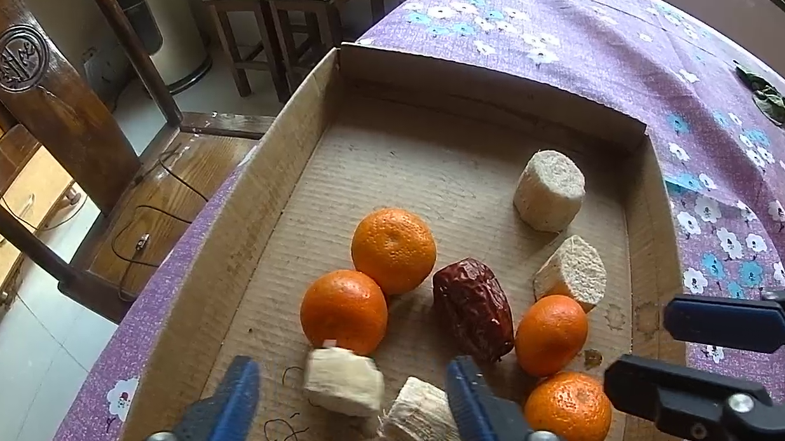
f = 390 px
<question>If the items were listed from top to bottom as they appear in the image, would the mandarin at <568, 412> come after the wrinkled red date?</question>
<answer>yes</answer>
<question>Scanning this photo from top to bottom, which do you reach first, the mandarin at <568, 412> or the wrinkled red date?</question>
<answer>the wrinkled red date</answer>
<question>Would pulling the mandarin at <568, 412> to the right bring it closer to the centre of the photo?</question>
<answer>no</answer>
